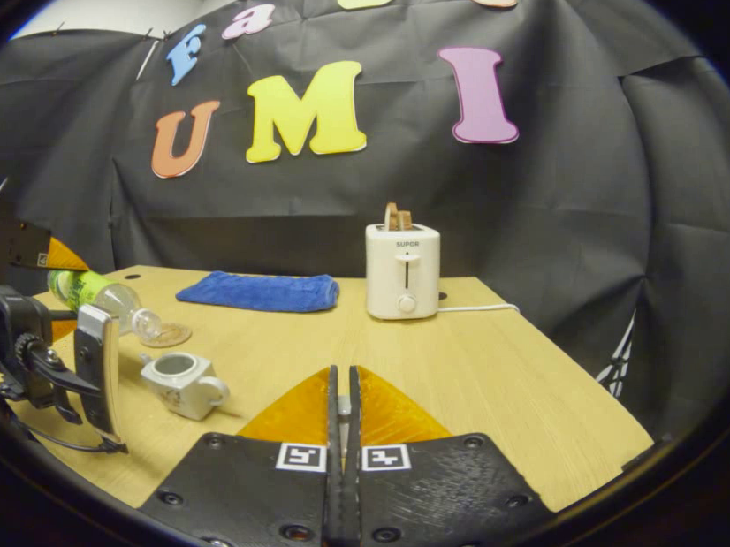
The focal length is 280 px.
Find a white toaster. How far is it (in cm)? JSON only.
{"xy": [402, 252], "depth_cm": 43.8}
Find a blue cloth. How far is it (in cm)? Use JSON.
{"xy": [245, 292], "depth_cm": 57.2}
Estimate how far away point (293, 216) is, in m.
0.721
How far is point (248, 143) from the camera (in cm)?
74.1
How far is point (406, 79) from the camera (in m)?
0.589
